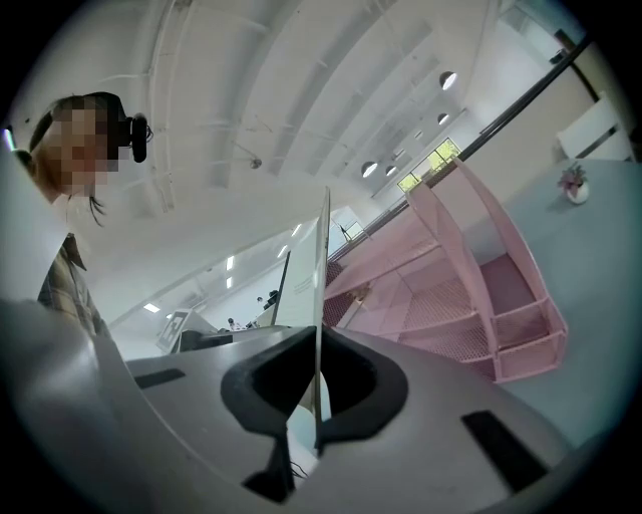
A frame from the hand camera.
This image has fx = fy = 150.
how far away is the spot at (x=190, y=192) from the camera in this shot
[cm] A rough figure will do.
214 centimeters

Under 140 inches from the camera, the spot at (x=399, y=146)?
No

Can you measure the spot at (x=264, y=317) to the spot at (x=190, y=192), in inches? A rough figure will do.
103 inches

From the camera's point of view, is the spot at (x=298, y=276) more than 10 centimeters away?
Yes

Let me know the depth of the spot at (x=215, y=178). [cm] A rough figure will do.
238 centimeters

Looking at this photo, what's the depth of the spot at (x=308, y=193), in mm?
4328 millimeters

